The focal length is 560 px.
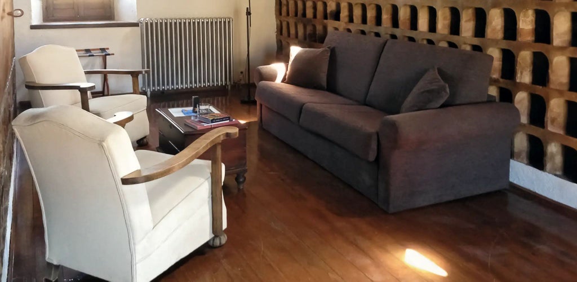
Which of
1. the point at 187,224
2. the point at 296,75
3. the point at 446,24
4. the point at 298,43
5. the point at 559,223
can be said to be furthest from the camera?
the point at 298,43

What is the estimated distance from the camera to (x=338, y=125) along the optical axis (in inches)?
146

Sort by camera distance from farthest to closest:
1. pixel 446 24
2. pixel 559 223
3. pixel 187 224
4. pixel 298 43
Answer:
pixel 298 43 > pixel 446 24 > pixel 559 223 > pixel 187 224

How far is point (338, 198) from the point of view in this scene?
3.57 metres

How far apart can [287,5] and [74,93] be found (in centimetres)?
290

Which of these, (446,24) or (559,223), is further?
(446,24)

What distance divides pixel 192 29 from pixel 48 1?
1636 millimetres

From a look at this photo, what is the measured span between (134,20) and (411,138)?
4.38 meters

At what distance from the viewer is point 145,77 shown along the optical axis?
6.60 meters

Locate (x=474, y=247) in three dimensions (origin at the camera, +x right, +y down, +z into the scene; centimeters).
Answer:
(97, 55, 292)

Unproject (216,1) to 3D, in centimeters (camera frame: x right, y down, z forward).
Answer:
(-88, -170, 686)

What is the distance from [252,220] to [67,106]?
132cm

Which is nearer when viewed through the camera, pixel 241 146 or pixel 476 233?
pixel 476 233

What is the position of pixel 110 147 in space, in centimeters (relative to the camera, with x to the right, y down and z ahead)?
(-68, 2, 216)

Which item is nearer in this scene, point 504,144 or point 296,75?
point 504,144

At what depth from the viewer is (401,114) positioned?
325 centimetres

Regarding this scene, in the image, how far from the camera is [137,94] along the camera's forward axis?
4.73 meters

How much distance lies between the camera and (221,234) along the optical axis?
2906 millimetres

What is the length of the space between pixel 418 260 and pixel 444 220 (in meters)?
0.53

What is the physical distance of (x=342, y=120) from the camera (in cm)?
372

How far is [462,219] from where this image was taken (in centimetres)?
327

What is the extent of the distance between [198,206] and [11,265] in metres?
0.94

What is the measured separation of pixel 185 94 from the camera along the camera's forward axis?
679cm
